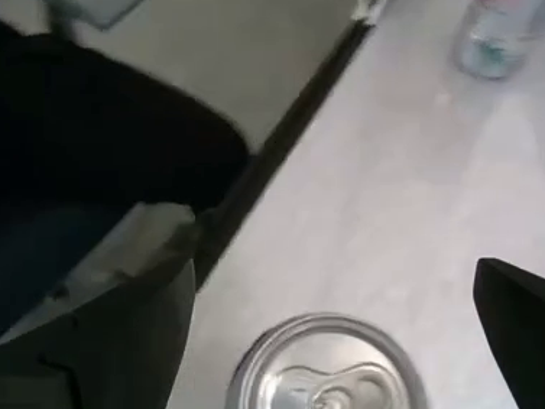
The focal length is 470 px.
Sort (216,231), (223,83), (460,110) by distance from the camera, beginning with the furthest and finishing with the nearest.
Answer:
(223,83), (460,110), (216,231)

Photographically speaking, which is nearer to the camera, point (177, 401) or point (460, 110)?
point (177, 401)

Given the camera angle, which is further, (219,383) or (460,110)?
(460,110)

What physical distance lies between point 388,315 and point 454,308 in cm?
4.2

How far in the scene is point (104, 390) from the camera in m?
0.068

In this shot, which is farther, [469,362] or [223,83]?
[223,83]

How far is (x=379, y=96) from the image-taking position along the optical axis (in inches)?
14.25

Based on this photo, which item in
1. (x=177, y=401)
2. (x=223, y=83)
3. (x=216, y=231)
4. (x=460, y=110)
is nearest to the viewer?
(x=177, y=401)

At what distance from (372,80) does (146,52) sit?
1.200 meters

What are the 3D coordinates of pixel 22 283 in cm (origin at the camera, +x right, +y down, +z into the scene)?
(-16.0, 5.1, 30.7)

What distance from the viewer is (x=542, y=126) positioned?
1.157 ft

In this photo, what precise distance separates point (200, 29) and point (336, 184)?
1.300m

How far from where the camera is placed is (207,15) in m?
1.510

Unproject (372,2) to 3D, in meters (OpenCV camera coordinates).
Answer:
(0.088, -0.177, 0.404)

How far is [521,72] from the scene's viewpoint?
38.0cm

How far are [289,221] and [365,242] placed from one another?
50 millimetres

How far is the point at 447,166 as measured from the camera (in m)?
0.331

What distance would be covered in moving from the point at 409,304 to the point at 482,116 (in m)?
0.169

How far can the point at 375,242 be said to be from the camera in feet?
0.986

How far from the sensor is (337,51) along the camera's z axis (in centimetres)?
38.5

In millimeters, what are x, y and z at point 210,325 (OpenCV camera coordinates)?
(-35, 70, 272)

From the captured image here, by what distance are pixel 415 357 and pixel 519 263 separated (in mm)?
97

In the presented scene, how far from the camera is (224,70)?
1.391m
